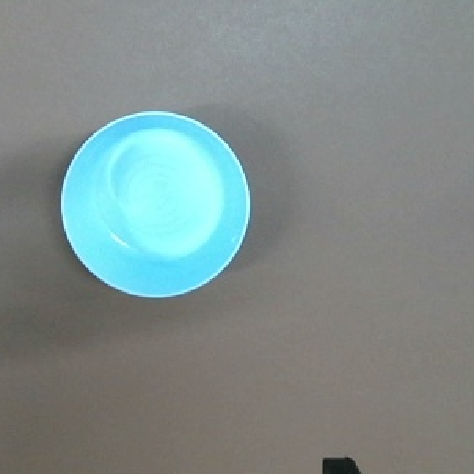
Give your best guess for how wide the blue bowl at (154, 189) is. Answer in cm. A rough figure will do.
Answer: 12 cm
